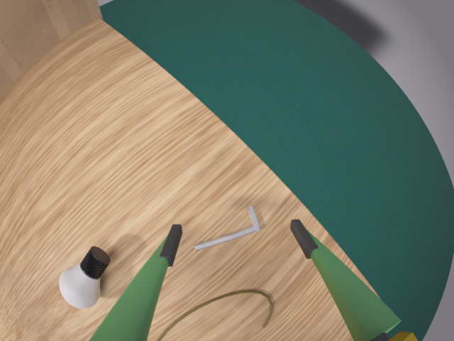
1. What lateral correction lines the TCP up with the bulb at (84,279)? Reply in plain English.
The side offset from the fingertips to the bulb at (84,279) works out to 5.8 inches left.
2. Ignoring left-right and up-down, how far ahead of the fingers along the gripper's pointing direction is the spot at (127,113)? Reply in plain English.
The remaining forward travel before the fingers are even with the spot at (127,113) is 4.3 inches.
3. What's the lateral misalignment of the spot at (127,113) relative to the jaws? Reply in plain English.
Laterally, the spot at (127,113) lies away from the gripper tips by 5.6 inches left.
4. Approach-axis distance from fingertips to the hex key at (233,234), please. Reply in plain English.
The approach depth from the fingertips to the hex key at (233,234) is about 1.2 inches.
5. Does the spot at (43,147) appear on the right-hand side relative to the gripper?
no
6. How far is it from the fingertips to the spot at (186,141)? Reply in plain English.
The distance from the fingertips to the spot at (186,141) is 4.8 inches.
